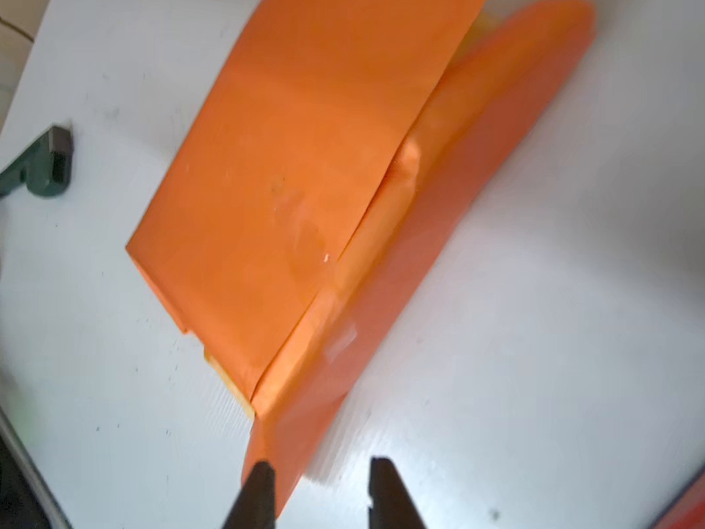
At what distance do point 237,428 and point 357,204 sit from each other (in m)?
0.18

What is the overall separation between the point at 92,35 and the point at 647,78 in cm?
47.6

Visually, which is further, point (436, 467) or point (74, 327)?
point (74, 327)

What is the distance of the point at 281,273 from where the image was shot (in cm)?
19.8

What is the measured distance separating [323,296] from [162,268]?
4.14 inches

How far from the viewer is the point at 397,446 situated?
242 mm

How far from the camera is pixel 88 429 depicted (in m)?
0.36

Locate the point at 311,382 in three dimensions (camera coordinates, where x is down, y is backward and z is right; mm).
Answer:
(50, -202, -19)

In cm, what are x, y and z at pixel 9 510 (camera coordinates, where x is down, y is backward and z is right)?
(20.1, -37.5, -30.1)

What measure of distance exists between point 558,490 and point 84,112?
0.47 m

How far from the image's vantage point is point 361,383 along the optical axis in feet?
0.83

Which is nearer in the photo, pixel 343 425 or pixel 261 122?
pixel 261 122

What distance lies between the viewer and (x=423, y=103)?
17.7 cm

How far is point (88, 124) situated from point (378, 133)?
1.181 feet

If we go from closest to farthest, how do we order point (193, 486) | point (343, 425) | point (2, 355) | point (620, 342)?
point (620, 342)
point (343, 425)
point (193, 486)
point (2, 355)

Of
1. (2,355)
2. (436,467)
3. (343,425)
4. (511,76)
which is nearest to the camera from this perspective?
(511,76)

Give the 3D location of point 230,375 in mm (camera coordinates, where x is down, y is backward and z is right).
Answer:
(48, -205, -58)

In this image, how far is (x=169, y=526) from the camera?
0.31 metres

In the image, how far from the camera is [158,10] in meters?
0.38

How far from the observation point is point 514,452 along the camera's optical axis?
0.22 m

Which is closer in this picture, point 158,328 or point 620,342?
point 620,342

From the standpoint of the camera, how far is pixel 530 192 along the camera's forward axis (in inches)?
8.80

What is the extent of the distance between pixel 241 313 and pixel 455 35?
147 mm
